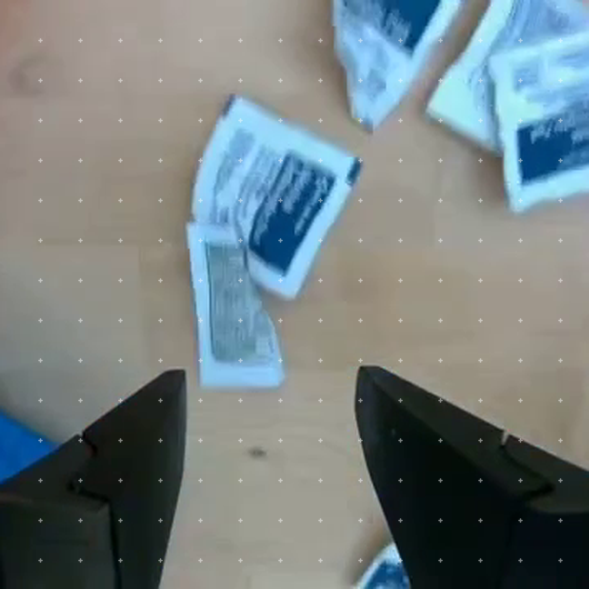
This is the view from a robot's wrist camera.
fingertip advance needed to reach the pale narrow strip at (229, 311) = 7.0 cm
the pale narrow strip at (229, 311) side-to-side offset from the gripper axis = left by 0.6 cm
